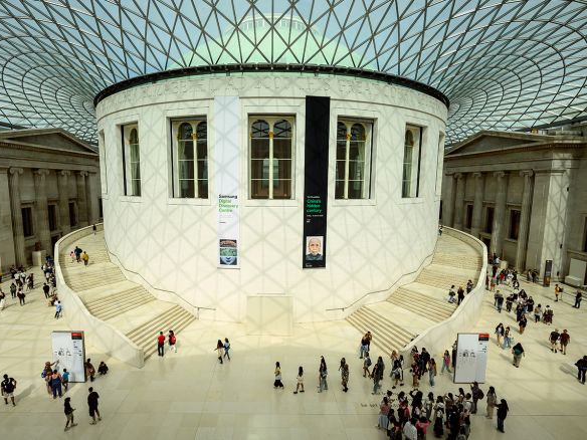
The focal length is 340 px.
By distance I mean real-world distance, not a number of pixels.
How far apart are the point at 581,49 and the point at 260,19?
74.3 feet

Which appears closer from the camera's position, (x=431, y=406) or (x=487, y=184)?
(x=431, y=406)

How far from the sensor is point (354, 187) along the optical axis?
20.7 metres

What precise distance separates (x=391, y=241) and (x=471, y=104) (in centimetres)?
2638

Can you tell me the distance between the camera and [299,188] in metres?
18.6

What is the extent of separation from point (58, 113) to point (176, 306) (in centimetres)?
3401

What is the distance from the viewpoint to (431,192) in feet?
81.1

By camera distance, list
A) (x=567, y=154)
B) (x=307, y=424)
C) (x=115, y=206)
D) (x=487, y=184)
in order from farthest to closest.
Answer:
(x=487, y=184) > (x=567, y=154) > (x=115, y=206) > (x=307, y=424)

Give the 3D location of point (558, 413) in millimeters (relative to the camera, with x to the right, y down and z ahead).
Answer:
(9141, 6721, 12309)

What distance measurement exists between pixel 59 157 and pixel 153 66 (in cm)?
2050

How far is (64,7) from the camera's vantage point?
1858cm

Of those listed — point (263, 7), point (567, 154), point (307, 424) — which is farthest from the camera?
point (567, 154)

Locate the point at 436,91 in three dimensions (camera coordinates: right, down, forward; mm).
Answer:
(9344, -8444, 22792)

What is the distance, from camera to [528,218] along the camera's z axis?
3166 cm

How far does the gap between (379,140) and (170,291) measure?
1550cm

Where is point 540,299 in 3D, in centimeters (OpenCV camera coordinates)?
(1754, 572, 2527)

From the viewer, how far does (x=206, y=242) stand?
62.7 feet

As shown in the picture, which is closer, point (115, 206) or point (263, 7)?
point (263, 7)

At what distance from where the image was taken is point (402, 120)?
20940 millimetres

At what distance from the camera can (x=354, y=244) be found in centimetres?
2009

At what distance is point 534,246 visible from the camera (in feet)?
101

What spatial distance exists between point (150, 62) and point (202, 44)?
4.11 metres
